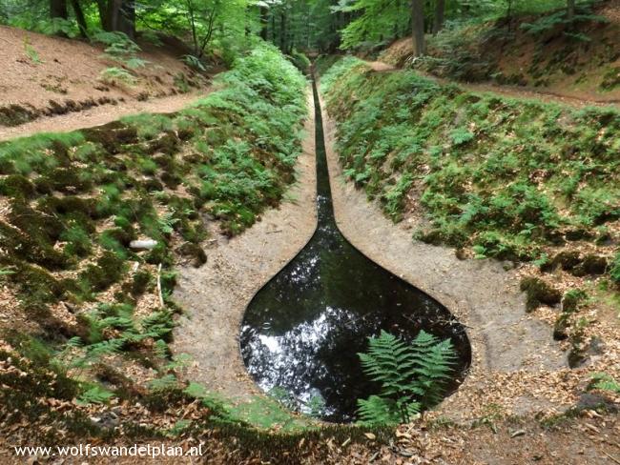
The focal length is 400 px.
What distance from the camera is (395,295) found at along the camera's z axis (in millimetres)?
10883

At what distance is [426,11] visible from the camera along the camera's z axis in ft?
89.8

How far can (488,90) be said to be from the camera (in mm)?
16625

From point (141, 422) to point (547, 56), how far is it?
1826 cm

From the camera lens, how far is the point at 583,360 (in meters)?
6.95

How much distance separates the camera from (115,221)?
10.1 metres

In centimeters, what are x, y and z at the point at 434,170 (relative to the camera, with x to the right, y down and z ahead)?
(442, -222, 1428)

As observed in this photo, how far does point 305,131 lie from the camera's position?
2436cm

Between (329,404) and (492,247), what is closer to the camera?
(329,404)

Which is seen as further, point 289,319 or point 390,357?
point 289,319

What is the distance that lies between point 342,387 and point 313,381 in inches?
25.4

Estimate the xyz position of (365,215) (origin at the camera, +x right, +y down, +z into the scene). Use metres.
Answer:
(2.08, -0.62, 15.02)

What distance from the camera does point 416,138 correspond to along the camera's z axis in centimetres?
1614

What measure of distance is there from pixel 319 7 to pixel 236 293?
46621 millimetres

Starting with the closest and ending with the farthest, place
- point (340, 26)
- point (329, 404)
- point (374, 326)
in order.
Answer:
point (329, 404) → point (374, 326) → point (340, 26)

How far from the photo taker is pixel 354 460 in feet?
15.9

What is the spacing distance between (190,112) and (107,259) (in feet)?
29.3

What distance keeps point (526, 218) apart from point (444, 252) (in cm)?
230

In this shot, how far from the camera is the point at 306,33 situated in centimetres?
5712

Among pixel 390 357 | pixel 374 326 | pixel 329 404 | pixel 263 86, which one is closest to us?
pixel 390 357

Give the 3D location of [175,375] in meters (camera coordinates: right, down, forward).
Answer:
(-2.38, 2.55, 7.16)

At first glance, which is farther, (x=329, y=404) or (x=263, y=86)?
(x=263, y=86)

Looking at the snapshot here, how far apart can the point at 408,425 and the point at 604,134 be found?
9.80 metres
